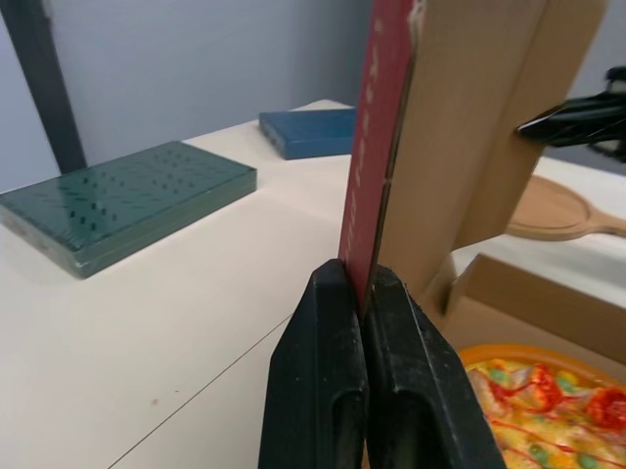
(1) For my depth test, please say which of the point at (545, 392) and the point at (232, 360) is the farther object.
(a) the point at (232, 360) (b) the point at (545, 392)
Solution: a
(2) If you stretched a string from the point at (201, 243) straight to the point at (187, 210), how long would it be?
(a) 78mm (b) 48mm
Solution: b
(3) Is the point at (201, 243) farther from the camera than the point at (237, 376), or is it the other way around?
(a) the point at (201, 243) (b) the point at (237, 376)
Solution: a
